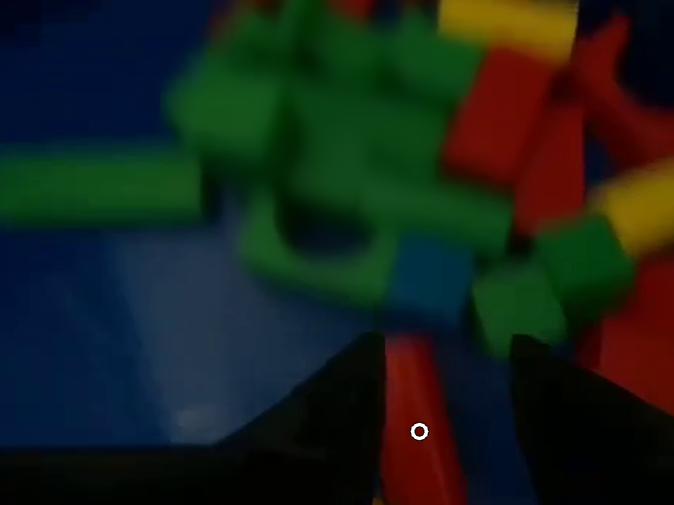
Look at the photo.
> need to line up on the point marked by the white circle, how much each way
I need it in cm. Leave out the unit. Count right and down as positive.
(-0.5, 5.0)
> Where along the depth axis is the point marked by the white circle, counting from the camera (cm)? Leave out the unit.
15.8
